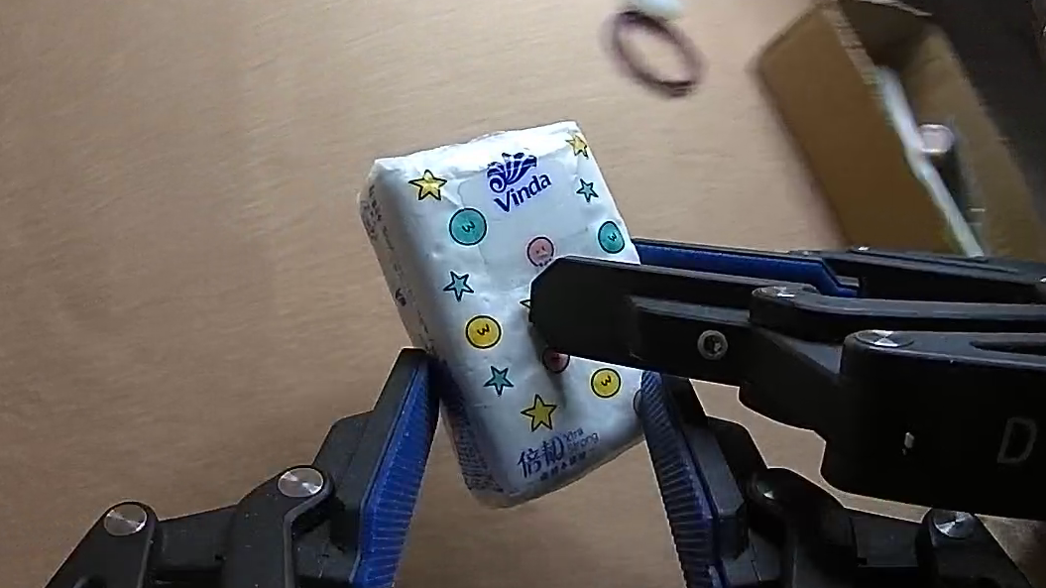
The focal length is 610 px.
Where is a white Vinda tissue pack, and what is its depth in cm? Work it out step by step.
Position in the image: (508, 313)
Edge pixels: (462, 142), (592, 471)
Span in the image = √((592 − 462)² + (471 − 142)²) = 354 px
Real span ≈ 7.1 cm
Depth = focal length × real span ÷ span in the image = 610 × 7.1 ÷ 354 = 12.2 cm
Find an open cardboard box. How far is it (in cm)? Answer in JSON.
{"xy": [865, 105], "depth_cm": 27.9}
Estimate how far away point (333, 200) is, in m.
0.197
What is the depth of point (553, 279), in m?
0.110
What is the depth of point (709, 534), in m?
0.070
